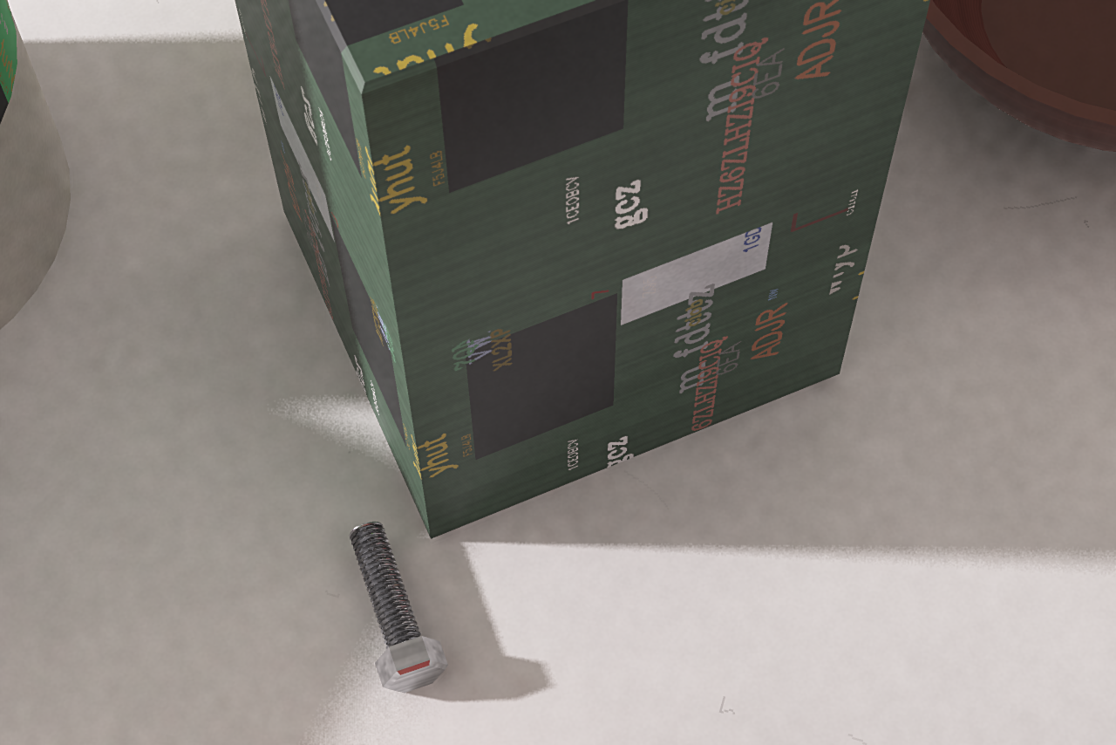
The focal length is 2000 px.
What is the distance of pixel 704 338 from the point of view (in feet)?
1.019

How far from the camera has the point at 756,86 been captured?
256 millimetres

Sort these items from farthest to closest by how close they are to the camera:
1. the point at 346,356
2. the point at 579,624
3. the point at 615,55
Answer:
the point at 346,356 → the point at 579,624 → the point at 615,55

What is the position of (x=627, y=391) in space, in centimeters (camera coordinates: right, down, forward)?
(1.1, 0.3, 31.5)

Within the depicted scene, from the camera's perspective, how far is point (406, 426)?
0.302 m

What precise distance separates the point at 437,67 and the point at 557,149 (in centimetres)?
2.8

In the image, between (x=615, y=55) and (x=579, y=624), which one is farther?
(x=579, y=624)

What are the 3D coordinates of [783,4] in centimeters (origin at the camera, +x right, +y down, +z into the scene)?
(2.7, -4.5, 24.3)

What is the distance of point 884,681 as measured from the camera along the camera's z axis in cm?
31.9

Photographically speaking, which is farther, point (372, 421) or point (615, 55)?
point (372, 421)

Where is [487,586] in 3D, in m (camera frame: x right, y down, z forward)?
(-0.011, 0.035, 0.327)

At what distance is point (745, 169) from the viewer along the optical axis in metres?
0.272

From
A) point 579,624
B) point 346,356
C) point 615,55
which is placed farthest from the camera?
point 346,356

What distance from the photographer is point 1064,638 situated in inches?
12.67

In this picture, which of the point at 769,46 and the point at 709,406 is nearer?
the point at 769,46

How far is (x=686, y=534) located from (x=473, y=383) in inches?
2.28

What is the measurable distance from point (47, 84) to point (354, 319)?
0.099 meters

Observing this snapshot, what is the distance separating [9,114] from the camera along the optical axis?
0.326m

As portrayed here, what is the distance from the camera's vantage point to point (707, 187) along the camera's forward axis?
0.272 metres

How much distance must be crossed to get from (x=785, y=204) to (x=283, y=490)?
10.3 cm

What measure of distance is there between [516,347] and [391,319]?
23 millimetres

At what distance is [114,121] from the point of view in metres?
0.372

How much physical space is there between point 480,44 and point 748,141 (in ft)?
0.177
